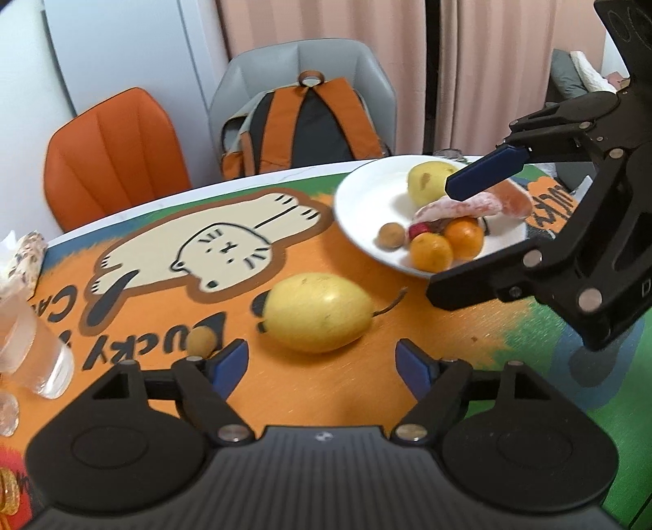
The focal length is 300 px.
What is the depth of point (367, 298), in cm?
23.0
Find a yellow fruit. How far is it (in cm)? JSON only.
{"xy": [431, 252], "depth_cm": 25.2}
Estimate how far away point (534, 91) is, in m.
1.270
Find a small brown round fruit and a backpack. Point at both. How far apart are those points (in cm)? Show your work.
Small brown round fruit: at (390, 234), depth ~ 29.0 cm
Backpack: at (302, 124), depth ~ 61.2 cm
Gap across the image ~ 31.0 cm
Depth gap = 61.2 - 29.0 = 32.2 cm
Distance = sqrt(gap across the image**2 + depth gap**2) = sqrt(31.0**2 + 32.2**2) = 44.7 cm
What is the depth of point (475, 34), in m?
1.019
